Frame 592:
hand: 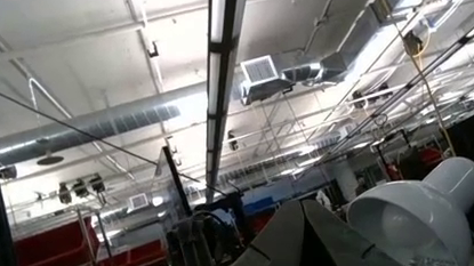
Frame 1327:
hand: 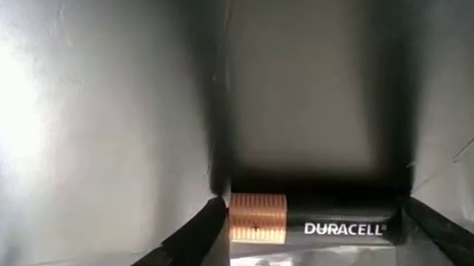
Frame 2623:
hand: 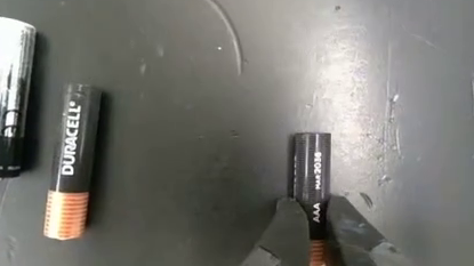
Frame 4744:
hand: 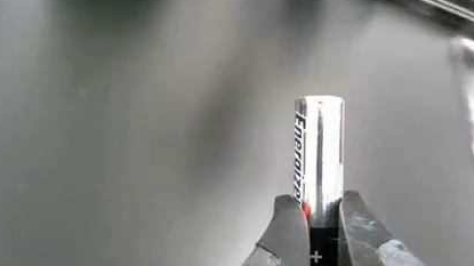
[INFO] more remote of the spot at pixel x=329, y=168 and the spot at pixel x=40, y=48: The spot at pixel x=40, y=48.
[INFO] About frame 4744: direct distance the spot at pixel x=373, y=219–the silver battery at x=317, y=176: 0.8 inches.
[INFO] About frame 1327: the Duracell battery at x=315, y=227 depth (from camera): 3.7 inches.
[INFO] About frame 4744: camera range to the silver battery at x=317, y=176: 4.0 inches.
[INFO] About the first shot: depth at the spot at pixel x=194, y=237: 22.8 inches.
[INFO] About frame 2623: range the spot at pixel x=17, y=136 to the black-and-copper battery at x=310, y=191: 3.4 inches.
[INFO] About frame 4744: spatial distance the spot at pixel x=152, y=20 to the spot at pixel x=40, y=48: 4.3 inches.
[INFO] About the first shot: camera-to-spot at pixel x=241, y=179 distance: 198.3 inches.
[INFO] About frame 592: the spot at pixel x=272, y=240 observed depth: 3.0 inches.
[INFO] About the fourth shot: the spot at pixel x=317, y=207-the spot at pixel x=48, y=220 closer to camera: The spot at pixel x=317, y=207.
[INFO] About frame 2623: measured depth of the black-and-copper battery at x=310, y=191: 4.0 inches.
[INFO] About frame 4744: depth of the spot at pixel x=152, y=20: 15.5 inches.
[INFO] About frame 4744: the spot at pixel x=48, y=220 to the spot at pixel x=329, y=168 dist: 9.3 inches.
